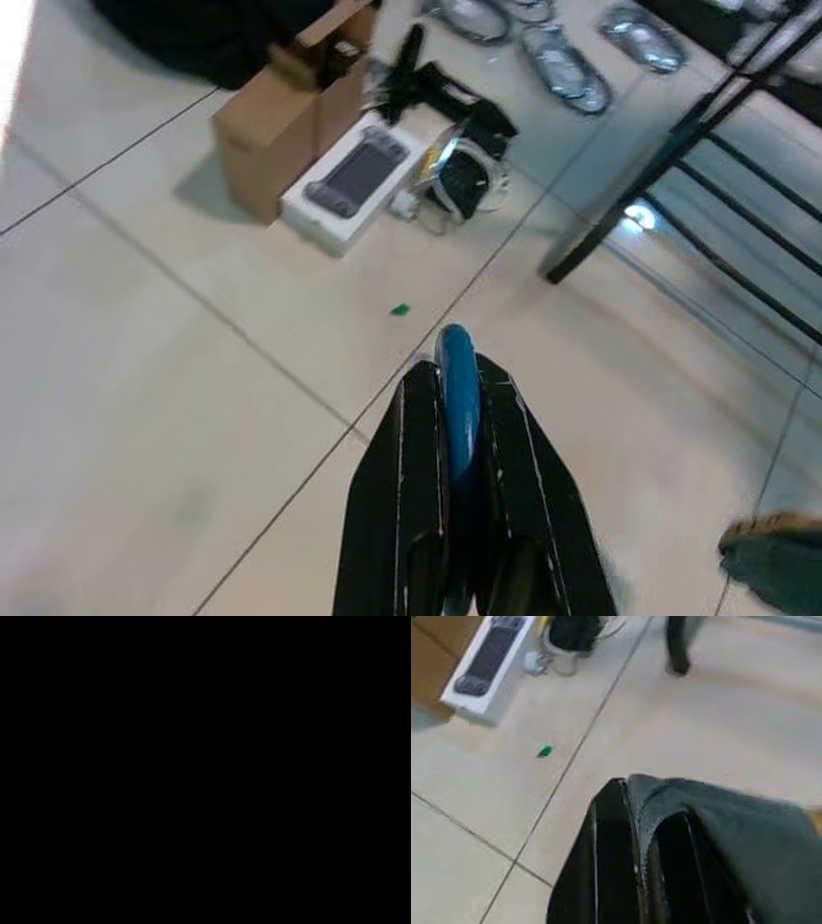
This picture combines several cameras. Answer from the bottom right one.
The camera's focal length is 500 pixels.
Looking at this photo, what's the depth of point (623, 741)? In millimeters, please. 842 mm
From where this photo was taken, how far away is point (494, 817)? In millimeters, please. 890 mm
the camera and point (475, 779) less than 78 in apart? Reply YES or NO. YES
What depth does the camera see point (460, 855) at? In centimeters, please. 89.1 cm
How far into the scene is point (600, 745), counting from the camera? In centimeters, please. 85.5 cm
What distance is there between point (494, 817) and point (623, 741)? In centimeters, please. 27.3 cm
